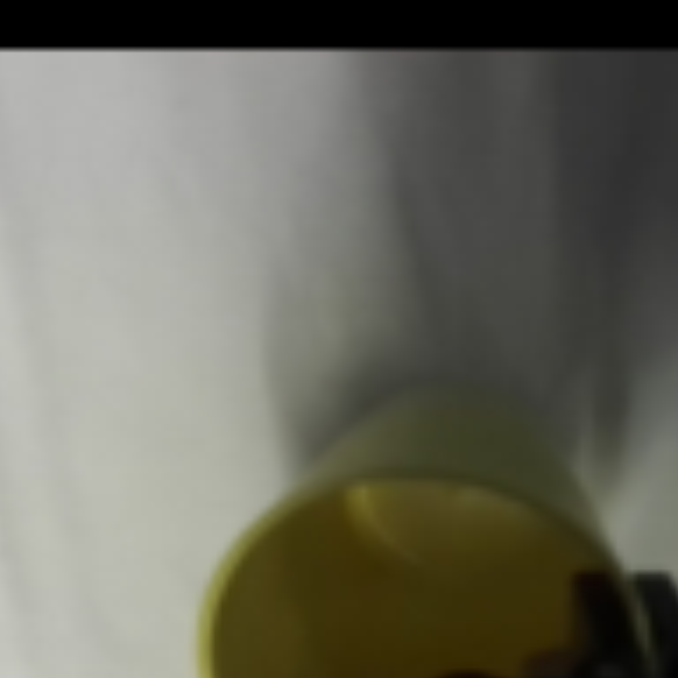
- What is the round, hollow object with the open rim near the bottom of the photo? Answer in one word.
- Cup
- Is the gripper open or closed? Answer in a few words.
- Can't tell, it's mostly out of view.
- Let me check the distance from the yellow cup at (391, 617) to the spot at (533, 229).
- My estimate is 10 cm.
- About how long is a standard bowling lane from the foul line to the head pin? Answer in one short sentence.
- It is 60 feet, or about 18.3 metres, long.
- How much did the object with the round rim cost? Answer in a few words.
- Can't tell from the photo.
